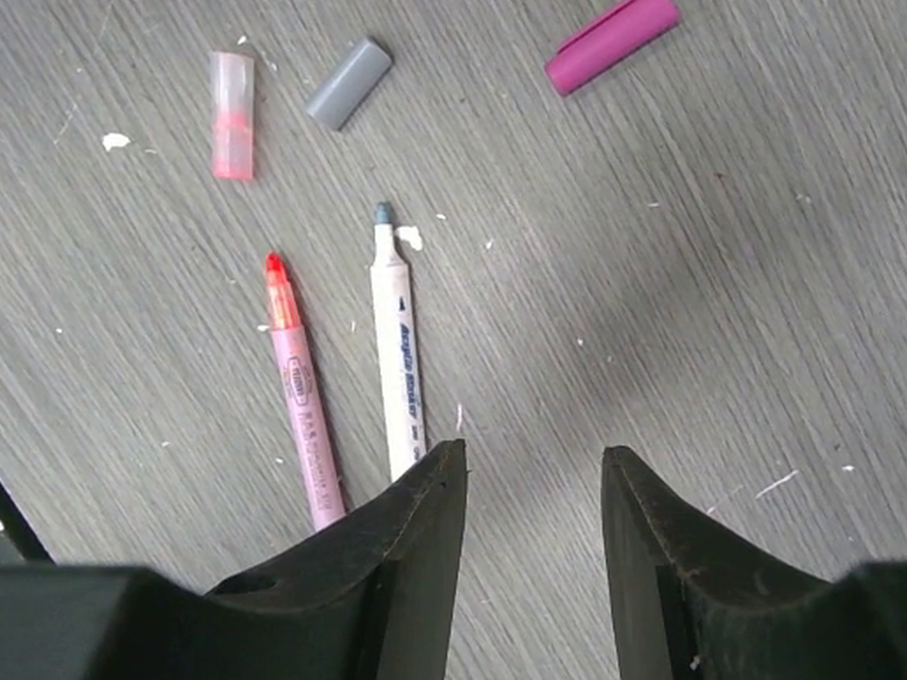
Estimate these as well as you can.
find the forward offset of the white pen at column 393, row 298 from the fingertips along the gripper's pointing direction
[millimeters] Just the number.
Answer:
86
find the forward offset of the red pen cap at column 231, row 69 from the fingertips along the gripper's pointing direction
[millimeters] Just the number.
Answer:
133
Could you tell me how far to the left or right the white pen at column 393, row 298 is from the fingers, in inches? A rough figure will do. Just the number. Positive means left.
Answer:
2
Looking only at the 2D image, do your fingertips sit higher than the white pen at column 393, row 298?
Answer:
no
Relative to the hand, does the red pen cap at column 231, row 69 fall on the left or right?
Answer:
left
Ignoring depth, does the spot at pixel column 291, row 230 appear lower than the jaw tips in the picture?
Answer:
no
